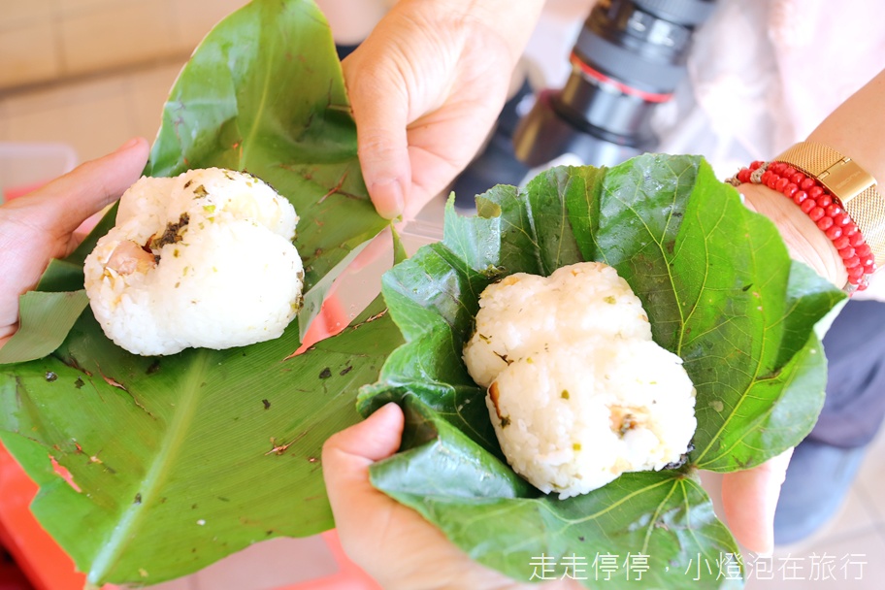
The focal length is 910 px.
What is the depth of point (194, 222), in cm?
37.0
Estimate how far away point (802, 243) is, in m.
0.373
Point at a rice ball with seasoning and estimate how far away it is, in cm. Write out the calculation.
Pixel: (578, 378)
Edges: (501, 281), (648, 468)
Span in the image = sqrt((648 - 501)**2 + (468 - 281)**2) = 238 px
Real span ~ 8.5 cm
Distance from the camera = focal length * real span / span in the image = 910 * 8.5 / 238 = 32.5 cm
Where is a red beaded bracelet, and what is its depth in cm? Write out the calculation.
Pixel: (817, 213)
Edges: (757, 161), (873, 270)
Span in the image = sqrt((873 - 757)**2 + (270 - 161)**2) = 159 px
Real span ~ 6.6 cm
Distance from the camera = focal length * real span / span in the image = 910 * 6.6 / 159 = 37.8 cm
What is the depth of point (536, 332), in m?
0.341
